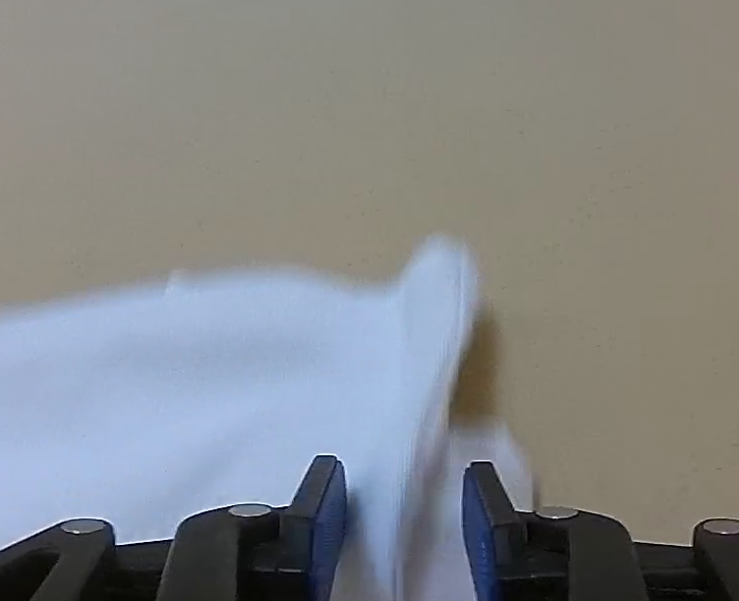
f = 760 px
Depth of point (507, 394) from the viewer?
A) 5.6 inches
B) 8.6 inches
B
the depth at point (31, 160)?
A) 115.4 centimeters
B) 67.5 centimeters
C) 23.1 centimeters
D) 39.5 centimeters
D
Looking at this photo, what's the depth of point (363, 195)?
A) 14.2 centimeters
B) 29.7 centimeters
B
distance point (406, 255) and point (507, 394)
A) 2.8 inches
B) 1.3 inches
A
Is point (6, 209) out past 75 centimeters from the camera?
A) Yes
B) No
B
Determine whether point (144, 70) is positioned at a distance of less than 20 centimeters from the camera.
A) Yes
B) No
B
